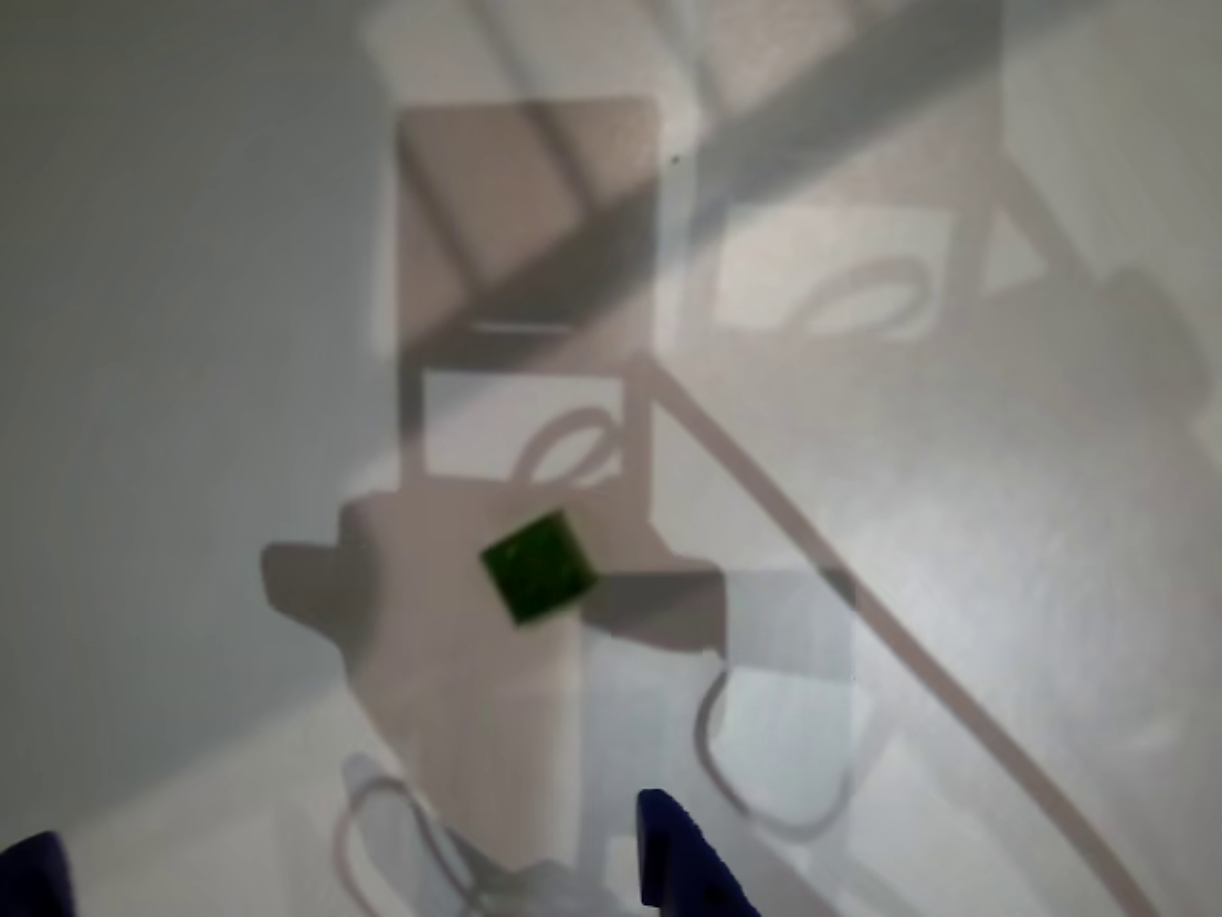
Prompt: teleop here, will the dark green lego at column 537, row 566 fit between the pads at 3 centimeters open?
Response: Yes

